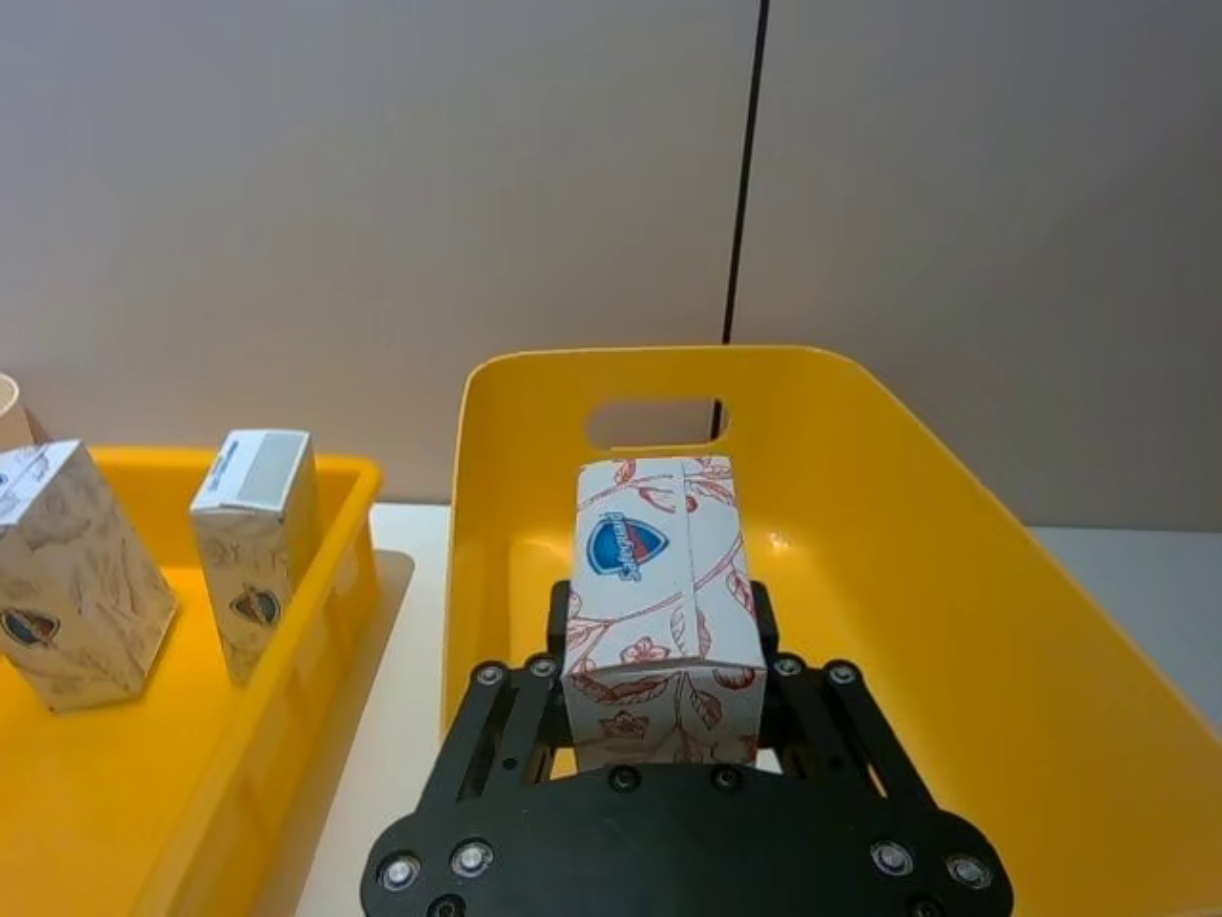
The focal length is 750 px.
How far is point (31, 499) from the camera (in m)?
0.281
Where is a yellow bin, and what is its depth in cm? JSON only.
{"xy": [1037, 721], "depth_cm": 25.8}
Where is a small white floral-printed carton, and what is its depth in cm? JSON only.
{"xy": [663, 658], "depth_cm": 13.7}
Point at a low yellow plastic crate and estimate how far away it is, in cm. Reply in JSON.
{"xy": [146, 807], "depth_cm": 29.0}
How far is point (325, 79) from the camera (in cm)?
34.2
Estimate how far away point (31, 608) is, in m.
0.289
